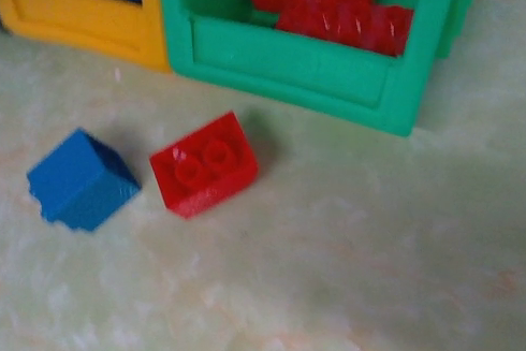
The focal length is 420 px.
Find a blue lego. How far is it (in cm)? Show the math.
Pixel: (82, 179)
Opposite edges: (50, 152), (109, 217)
Apparent span = sqrt((109 - 50)^2 + (217 - 152)^2) = 88 px
Actual span ≈ 4.4 cm
Depth = focal length * actual span / apparent span = 420 * 4.4 / 88 = 21.0 cm
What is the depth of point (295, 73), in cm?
17.8
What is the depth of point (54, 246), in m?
0.238
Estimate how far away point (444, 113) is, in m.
0.195
